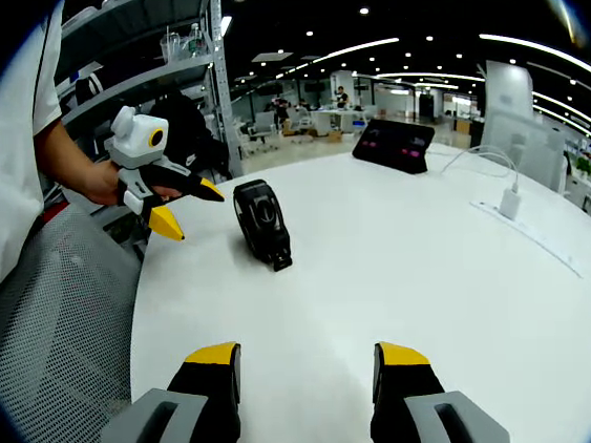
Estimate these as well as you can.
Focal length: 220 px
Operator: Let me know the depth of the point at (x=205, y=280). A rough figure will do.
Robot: around 26 centimeters
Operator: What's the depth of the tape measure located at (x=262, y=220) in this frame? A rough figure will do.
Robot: around 26 centimeters
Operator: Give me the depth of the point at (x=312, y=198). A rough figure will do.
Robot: around 42 centimeters
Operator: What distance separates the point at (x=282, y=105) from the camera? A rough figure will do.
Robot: around 514 centimeters
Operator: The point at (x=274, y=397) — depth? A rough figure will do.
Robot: around 13 centimeters
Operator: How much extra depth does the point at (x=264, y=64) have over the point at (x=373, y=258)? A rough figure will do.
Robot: around 449 centimeters
